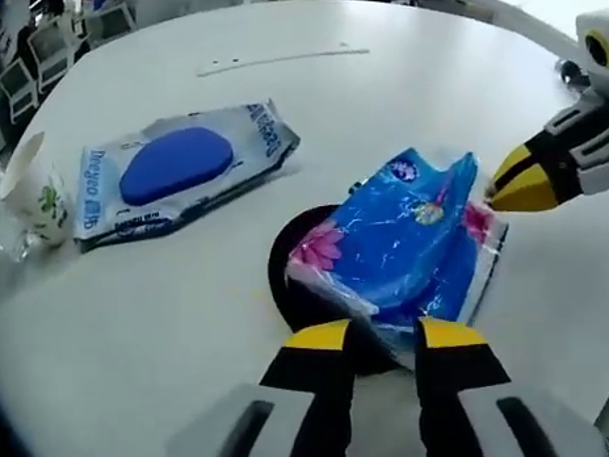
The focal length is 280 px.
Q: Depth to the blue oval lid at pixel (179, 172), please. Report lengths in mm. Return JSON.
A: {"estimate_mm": 214}
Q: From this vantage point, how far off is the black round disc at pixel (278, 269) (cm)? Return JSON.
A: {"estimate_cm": 16.2}
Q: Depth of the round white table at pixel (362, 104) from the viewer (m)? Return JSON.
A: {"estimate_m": 0.293}
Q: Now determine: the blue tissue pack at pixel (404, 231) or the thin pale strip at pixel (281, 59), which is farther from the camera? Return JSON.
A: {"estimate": "thin pale strip"}
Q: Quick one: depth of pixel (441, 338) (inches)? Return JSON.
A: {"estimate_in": 3.6}
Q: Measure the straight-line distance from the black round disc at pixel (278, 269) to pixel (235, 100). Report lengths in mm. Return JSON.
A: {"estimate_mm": 229}
